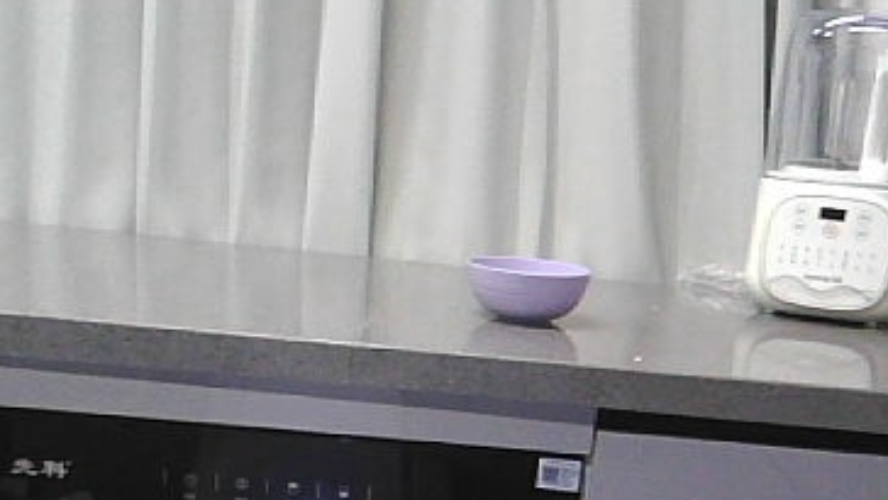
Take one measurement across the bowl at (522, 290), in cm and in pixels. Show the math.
Actual span ≈ 11.4 cm
Opposite edges: (474, 290), (584, 290)
Span in the image = 584 - 474 = 110 px
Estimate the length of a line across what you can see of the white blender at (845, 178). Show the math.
Actual span ≈ 35.8 cm
Opposite edges: (827, 315), (867, 12)
Span in the image = sqrt((867 - 827)^2 + (315 - 12)^2) = 306 px
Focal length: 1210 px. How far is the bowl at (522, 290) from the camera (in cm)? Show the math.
Depth = focal length * actual span / span in the image = 1210 * 11.4 / 110 = 125.4 cm
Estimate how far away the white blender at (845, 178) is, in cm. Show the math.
Depth = focal length * actual span / span in the image = 1210 * 35.8 / 306 = 141.6 cm
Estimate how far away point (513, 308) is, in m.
1.25
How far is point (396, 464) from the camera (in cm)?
112.8
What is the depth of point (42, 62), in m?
1.66
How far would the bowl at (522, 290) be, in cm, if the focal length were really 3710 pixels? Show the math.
Depth = focal length * actual span / span in the image = 3710 * 11.4 / 110 = 384.5 cm
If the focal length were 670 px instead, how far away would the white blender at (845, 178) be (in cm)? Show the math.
Depth = focal length * actual span / span in the image = 670 * 35.8 / 306 = 78.4 cm
